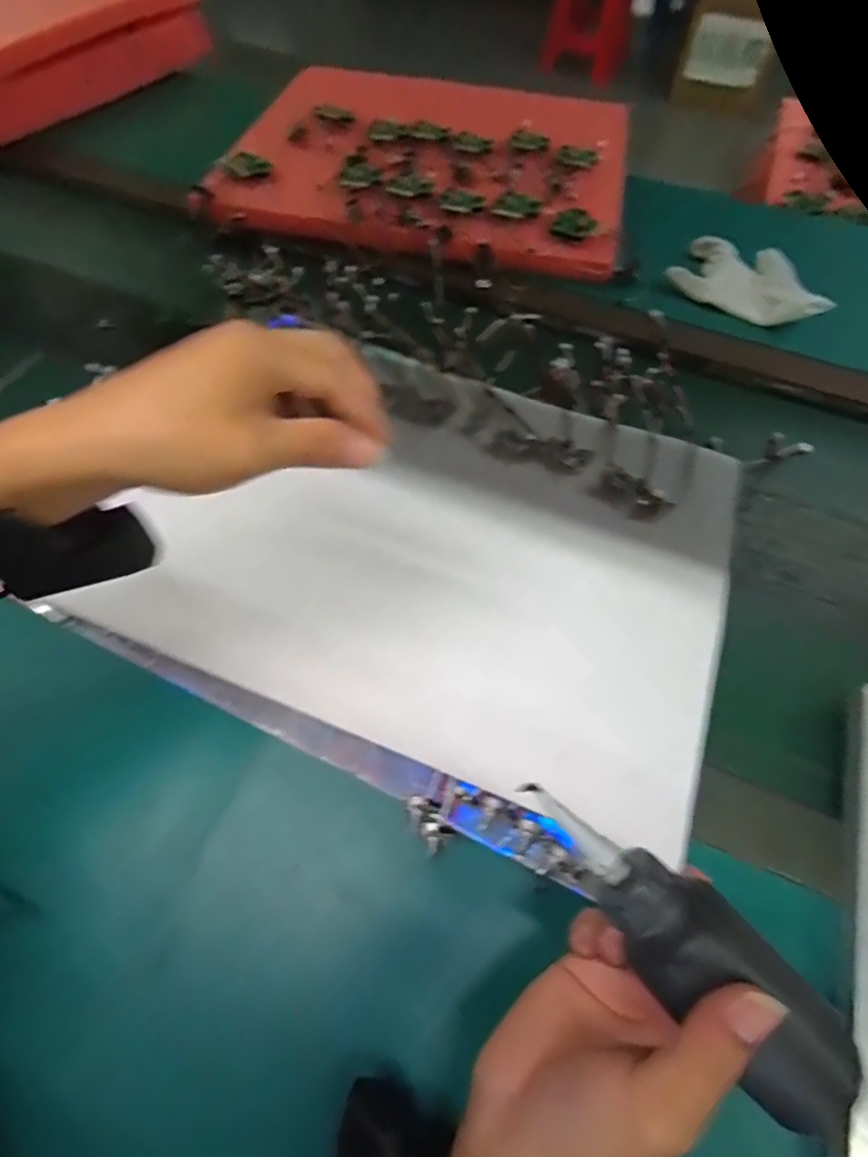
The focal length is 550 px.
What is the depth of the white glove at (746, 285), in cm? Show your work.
Edge pixels: (688, 249), (835, 307)
True size ≈ 18.0 cm
Size in the image = √((835 - 688)² + (307 - 249)²) = 158 px
Depth = focal length × true size / size in the image = 550 × 18.0 / 158 = 62.7 cm
